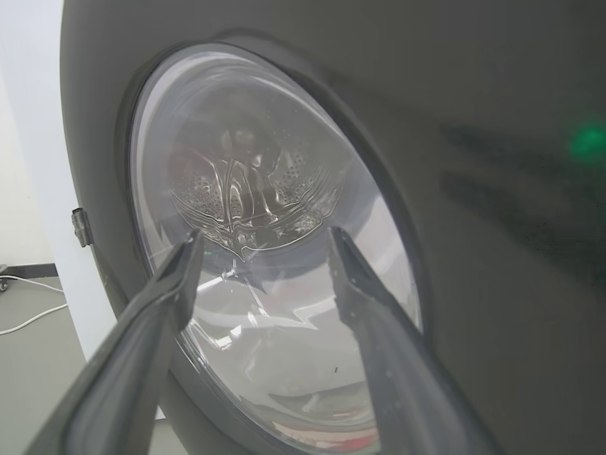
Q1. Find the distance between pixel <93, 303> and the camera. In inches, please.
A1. 17.1 inches

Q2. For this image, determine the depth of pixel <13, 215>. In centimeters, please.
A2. 87.4 centimeters

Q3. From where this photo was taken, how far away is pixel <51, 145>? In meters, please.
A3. 0.332 meters

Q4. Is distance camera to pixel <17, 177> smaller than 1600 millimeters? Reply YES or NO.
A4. YES

